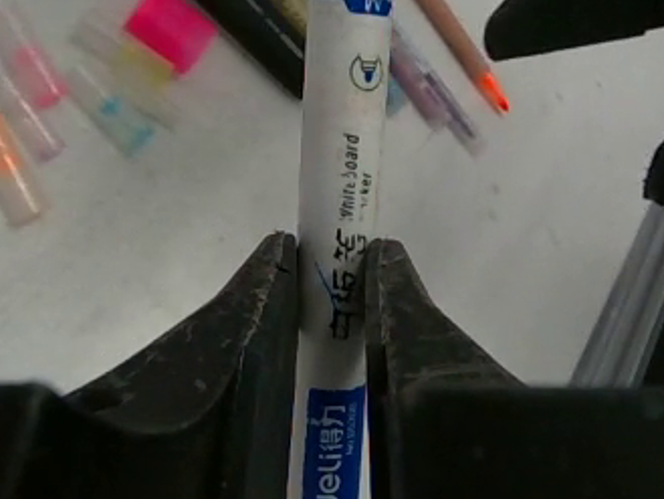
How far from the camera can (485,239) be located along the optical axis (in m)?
0.423

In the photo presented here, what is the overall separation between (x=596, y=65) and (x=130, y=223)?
364 mm

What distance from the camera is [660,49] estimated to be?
1.949ft

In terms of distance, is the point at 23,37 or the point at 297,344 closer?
the point at 297,344

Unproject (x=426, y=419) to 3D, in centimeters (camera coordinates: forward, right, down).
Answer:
(3.6, 0.4, 0.8)

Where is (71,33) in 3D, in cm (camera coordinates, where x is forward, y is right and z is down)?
(29.9, -9.9, -8.3)

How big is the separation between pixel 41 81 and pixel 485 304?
0.241m

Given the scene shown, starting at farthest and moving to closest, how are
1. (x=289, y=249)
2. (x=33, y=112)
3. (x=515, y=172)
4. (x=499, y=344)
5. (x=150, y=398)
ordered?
(x=515, y=172) > (x=499, y=344) > (x=33, y=112) > (x=289, y=249) > (x=150, y=398)

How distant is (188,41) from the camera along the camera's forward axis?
316mm

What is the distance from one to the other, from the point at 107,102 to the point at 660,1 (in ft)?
0.646

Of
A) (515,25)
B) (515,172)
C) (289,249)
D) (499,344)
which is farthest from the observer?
(515,172)

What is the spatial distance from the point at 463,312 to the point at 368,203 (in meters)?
0.267

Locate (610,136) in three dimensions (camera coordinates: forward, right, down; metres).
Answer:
(0.523, 0.188, -0.076)

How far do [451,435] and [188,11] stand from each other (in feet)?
1.016

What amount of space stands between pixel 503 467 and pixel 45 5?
0.996 feet

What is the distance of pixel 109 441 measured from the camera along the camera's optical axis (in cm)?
4.5

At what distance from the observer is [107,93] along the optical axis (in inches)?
11.73

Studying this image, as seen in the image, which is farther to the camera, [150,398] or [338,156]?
[338,156]

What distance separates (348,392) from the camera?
15.2 cm

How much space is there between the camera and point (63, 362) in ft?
0.912

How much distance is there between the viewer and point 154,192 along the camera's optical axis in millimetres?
310

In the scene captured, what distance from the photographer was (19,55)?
28.6 centimetres

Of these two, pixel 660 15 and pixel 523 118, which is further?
pixel 523 118
